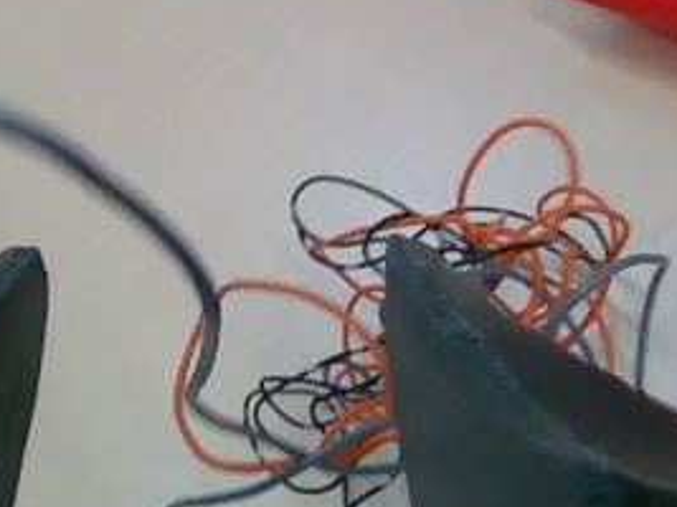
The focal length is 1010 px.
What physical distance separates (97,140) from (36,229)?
40 mm

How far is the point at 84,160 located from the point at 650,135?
19.5 centimetres

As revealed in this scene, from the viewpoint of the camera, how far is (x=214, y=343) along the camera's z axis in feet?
1.041

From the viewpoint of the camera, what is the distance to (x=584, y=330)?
0.936ft

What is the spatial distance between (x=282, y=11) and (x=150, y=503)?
178mm

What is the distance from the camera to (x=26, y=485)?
31.6 cm

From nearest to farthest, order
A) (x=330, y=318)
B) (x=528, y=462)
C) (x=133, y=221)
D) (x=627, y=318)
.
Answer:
(x=528, y=462) → (x=627, y=318) → (x=330, y=318) → (x=133, y=221)

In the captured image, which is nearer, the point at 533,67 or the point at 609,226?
the point at 609,226

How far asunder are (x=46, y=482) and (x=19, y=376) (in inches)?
7.83

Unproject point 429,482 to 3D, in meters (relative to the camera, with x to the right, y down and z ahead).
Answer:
(0.010, 0.026, 0.122)

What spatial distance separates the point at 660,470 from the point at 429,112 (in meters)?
0.266

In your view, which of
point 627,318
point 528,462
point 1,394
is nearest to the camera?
point 528,462

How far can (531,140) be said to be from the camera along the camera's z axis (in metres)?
0.314

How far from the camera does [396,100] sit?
334 millimetres

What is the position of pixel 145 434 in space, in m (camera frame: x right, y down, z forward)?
(-0.060, 0.055, 0.312)

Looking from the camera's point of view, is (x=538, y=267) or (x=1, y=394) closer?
(x=1, y=394)

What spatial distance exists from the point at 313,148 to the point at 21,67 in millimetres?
139

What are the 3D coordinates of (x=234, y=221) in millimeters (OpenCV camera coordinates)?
(-35, -11, 333)

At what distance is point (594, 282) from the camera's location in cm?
28.7

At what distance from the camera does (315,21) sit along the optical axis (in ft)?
1.175

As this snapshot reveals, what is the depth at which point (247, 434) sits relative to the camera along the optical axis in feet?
0.991

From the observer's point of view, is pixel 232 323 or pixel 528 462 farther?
pixel 232 323

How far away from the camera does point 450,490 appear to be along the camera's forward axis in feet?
0.360
